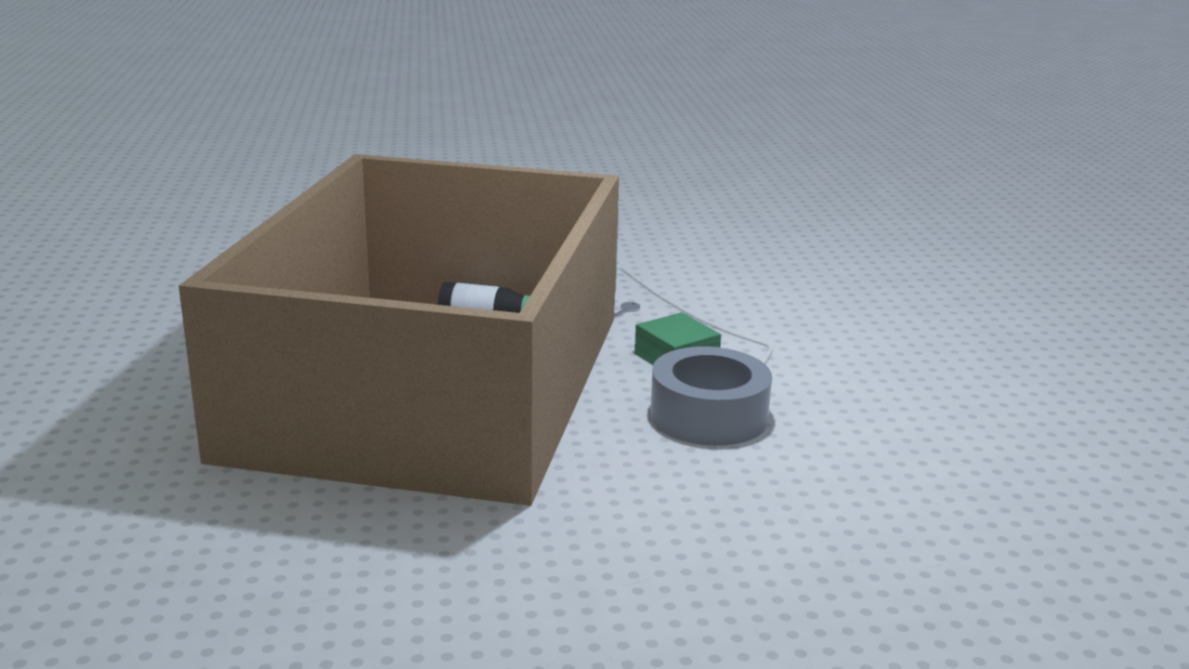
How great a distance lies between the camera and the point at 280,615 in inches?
35.06

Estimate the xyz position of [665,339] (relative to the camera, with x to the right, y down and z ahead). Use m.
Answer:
(0.073, 0.005, 1.259)

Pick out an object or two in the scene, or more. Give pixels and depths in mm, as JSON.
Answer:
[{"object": "key", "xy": [627, 308], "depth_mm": 1410}]

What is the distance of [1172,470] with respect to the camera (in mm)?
1113

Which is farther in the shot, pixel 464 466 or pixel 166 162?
pixel 166 162

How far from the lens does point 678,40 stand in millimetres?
2878

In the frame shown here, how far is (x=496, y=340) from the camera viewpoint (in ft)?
3.197

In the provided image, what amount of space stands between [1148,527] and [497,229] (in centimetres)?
71.7

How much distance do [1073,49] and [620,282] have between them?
188.6 cm

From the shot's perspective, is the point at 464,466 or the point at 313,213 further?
the point at 313,213

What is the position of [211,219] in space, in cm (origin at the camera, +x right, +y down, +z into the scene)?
(-52.0, -15.6, 166.1)

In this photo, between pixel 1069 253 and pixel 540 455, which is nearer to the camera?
pixel 540 455

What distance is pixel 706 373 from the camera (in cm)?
120.8

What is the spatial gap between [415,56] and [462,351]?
1793 millimetres

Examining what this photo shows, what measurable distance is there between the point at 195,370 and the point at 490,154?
100.5 centimetres

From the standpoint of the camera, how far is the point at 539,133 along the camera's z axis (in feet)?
6.900

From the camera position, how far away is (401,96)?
231.8 cm

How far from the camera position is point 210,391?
1047 mm
